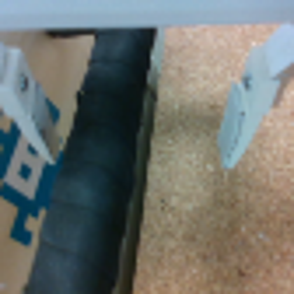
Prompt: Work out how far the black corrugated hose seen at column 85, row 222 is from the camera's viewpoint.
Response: About 127 millimetres.

